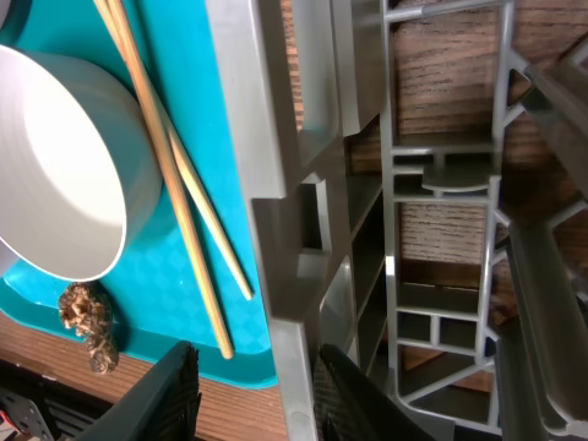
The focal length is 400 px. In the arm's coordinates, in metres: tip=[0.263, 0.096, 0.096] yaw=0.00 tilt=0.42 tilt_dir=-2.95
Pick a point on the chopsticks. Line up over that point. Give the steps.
Chopsticks: pixel (173, 173)
Going straight down, the gripper lands at: (345, 200)
Gap right in the image ≈ -0.085 m
Gap up in the image ≈ 0.000 m
Image right, in the arm's axes = (cos(yaw), sin(yaw)) = (cos(0.00), sin(0.00)) = (1.000, 0.000)
Image up, in the arm's axes = (-sin(yaw), cos(yaw)) = (0.000, 1.000)
Move = gap right · image right + gap up · image up = -0.085 · (1.000, 0.000) + 0.000 · (0.000, 1.000) = (-0.085, 0.000) m
Goal = tip + move = (0.263, 0.096) + (-0.085, 0.000) = (0.178, 0.096) m
Distance to move = √((-0.085)² + 0.000²) = 0.085 m
Lined up before the move (within 0.02 m)? 0.085 ≥ 0.02, so no
